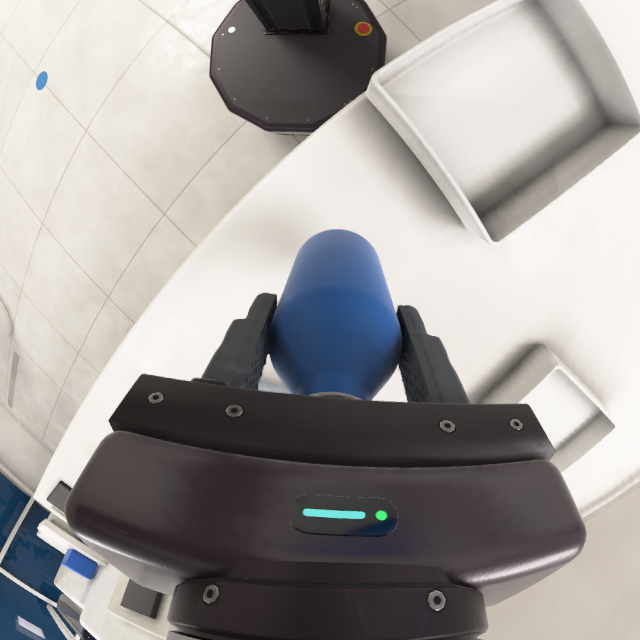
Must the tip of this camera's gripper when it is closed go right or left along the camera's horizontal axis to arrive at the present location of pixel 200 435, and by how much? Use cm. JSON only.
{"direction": "left", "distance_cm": 3.4}

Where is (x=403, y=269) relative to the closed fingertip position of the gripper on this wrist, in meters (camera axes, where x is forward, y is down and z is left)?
(0.138, -0.047, -0.073)

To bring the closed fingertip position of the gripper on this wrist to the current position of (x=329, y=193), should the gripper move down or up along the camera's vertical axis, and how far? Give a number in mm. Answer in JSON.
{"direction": "up", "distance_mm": 111}

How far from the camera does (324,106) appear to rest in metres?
0.746

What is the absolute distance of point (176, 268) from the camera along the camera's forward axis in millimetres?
1309

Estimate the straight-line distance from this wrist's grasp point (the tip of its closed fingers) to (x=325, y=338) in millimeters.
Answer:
48

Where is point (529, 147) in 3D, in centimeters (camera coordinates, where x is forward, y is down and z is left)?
(22.3, -16.1, -19.6)

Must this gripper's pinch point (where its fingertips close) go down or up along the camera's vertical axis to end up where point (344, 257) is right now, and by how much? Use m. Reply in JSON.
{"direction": "up", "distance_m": 0.030}

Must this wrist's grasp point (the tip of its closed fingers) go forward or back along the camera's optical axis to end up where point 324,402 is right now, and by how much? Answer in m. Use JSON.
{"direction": "back", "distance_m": 0.088}

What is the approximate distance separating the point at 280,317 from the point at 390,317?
0.046 metres

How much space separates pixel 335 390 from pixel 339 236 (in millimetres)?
119

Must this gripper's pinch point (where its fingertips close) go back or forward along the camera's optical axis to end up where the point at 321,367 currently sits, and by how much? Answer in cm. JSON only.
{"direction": "back", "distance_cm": 5.2}

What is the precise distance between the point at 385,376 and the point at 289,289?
0.059m

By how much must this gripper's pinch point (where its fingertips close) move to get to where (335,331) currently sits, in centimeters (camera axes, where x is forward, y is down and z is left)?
(-4.6, 0.6, 0.3)

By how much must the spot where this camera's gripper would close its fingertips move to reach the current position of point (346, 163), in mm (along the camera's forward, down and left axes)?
(92, -134, -15)

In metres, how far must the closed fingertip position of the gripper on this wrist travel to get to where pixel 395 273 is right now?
0.161

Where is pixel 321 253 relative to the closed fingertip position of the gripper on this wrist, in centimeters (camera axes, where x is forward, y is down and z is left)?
(0.5, -3.4, 0.7)

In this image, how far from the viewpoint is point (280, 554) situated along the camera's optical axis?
0.135 feet

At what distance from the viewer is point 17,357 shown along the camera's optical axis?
176.1 cm

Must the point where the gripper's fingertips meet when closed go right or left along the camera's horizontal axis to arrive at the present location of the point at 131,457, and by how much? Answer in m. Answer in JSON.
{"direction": "left", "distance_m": 0.047}
